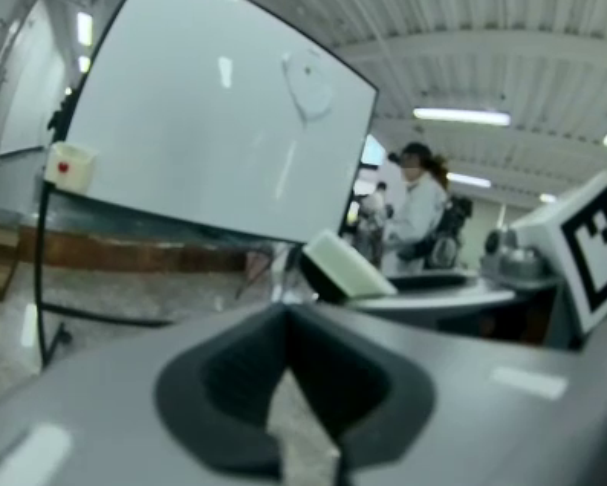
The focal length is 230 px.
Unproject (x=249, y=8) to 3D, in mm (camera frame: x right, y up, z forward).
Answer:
(-196, 889, 582)

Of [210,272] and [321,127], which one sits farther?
[210,272]

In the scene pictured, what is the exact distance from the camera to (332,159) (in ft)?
3.401

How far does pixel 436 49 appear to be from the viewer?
1543 mm

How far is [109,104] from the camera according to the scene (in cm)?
49.0

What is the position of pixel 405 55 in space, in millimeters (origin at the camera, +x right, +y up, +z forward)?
(1121, 1867, 1789)

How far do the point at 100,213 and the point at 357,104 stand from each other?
2331 mm

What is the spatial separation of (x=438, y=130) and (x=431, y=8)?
2513mm

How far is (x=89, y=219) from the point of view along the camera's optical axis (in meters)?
1.542

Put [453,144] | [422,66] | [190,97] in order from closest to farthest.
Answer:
[190,97]
[422,66]
[453,144]

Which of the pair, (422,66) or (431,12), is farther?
(422,66)

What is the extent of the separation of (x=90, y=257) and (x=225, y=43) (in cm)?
183.9

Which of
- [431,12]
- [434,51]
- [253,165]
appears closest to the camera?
[253,165]

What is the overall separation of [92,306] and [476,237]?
644.2cm

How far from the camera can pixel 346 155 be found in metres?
1.076

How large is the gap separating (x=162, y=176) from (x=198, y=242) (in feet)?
5.413

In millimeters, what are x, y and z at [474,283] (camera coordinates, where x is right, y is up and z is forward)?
(113, -31, 139)

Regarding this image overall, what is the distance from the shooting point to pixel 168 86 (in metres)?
0.567

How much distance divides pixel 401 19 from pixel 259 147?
6.960ft

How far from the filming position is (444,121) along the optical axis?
119.43 inches

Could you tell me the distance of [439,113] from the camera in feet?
7.726

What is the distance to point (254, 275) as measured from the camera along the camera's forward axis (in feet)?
8.479
